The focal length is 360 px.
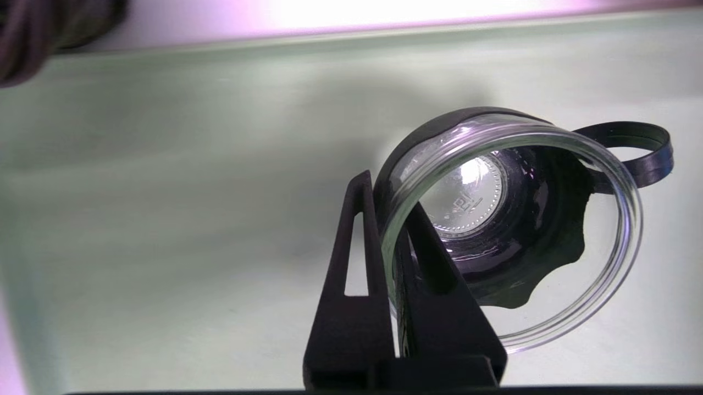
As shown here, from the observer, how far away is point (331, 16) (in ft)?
0.523

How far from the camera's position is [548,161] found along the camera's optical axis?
11.9 centimetres

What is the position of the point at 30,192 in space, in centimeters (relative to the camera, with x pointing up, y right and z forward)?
(0.2, -13.5, 14.8)

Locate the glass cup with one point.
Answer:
(511,230)

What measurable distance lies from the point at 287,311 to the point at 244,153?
0.077m

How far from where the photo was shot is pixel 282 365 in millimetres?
172

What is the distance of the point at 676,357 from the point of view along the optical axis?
20.8cm

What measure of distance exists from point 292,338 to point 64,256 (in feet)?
0.352

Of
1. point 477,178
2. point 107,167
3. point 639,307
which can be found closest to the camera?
point 477,178

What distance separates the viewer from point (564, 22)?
6.87 inches

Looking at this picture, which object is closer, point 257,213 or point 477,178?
point 477,178

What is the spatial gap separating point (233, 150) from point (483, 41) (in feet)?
0.423

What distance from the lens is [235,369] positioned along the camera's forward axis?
16.9 cm

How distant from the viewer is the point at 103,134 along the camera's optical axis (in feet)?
0.492

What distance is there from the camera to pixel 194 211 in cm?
15.9

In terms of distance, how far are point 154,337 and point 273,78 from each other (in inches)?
5.13

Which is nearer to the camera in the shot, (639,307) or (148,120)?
(148,120)

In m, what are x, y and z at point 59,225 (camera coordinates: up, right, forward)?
(-0.012, -0.126, 0.151)
